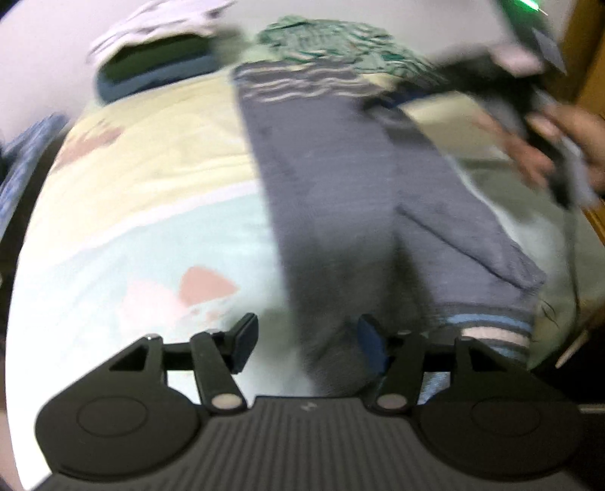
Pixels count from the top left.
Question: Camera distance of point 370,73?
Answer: 17 inches

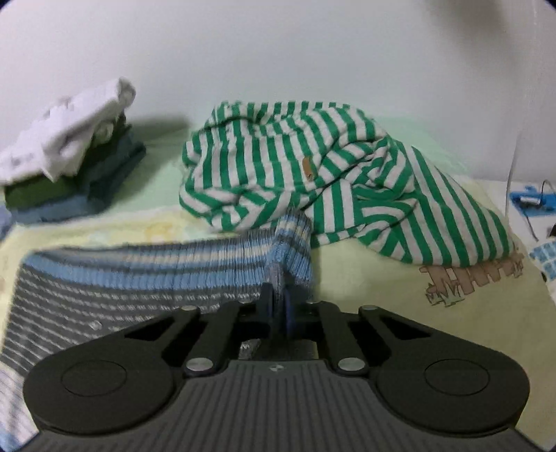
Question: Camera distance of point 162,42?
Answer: 13 inches

